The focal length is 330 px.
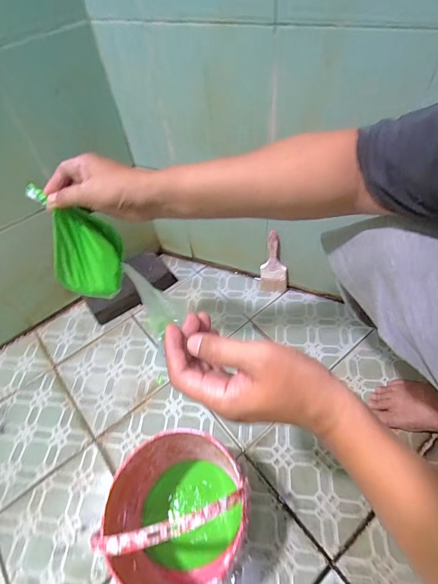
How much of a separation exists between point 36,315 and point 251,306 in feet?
1.69

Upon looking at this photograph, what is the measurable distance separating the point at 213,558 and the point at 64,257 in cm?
51.0

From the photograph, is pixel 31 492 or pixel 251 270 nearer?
pixel 31 492

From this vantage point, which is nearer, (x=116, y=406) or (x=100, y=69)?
(x=100, y=69)

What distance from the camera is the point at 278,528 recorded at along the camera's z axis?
0.54 meters

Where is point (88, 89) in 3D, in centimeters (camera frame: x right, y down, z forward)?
(-22.9, -35.6, 57.8)

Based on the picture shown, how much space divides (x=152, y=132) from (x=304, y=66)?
1.066ft

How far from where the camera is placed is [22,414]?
2.244ft

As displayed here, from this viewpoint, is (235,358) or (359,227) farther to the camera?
(359,227)

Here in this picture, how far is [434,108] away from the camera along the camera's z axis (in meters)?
0.29

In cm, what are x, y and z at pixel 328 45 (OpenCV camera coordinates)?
(13.9, -31.2, 41.8)

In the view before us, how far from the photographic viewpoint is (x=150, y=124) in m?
0.64

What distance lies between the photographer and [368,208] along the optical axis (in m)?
0.37

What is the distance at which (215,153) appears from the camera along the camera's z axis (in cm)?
62.3

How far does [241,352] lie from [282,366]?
0.03m

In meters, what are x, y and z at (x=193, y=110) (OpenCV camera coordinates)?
(-0.043, -0.310, 0.564)

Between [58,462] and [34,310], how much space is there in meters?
0.34

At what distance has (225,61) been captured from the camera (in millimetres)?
486

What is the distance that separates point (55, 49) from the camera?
515 millimetres

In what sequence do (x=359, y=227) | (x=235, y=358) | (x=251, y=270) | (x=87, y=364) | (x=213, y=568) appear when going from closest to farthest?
1. (x=235, y=358)
2. (x=359, y=227)
3. (x=213, y=568)
4. (x=87, y=364)
5. (x=251, y=270)

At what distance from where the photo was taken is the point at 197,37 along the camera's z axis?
0.47 meters

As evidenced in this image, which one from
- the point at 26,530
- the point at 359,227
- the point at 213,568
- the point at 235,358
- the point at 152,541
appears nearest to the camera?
the point at 235,358

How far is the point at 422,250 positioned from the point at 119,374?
0.62 metres
